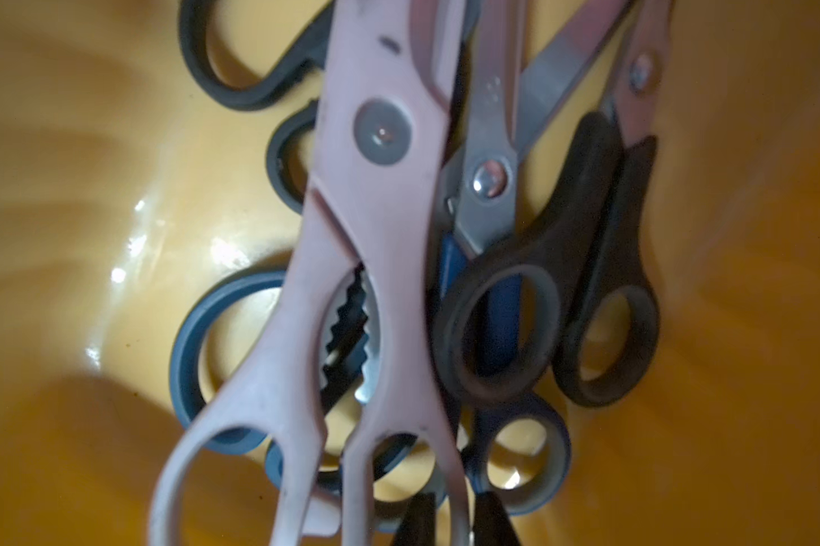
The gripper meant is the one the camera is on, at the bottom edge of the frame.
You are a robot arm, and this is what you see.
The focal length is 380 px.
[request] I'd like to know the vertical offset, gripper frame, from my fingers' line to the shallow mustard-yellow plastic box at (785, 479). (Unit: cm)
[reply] 2.7 up
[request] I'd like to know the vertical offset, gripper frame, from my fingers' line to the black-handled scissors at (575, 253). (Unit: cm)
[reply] 5.8 up
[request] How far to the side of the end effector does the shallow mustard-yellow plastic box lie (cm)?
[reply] 6.4 to the right
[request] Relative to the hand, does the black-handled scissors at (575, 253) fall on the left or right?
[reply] right
